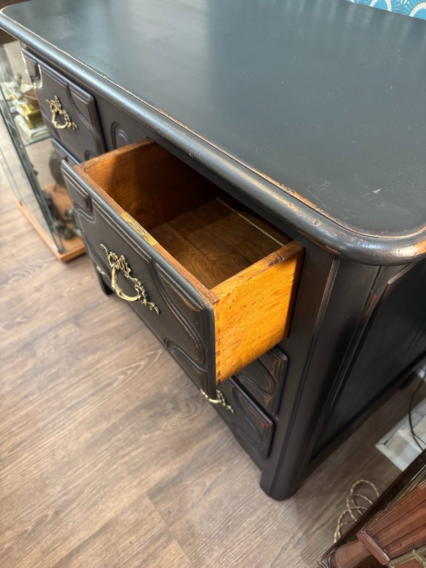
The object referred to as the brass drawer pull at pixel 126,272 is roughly 14.0cm long.
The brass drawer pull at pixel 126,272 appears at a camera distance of 89.5cm.
